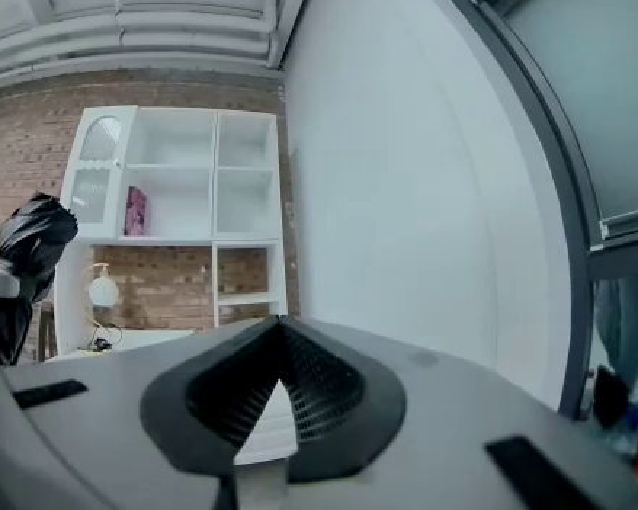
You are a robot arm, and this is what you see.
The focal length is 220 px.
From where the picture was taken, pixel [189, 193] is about 39.9 inches away.
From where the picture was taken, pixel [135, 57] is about 30.8 inches away.
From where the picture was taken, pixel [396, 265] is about 23.9 inches away.
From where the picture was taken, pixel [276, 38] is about 39.8 inches away.
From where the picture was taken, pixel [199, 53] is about 37.3 inches away.
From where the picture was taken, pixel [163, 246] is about 39.8 inches away.
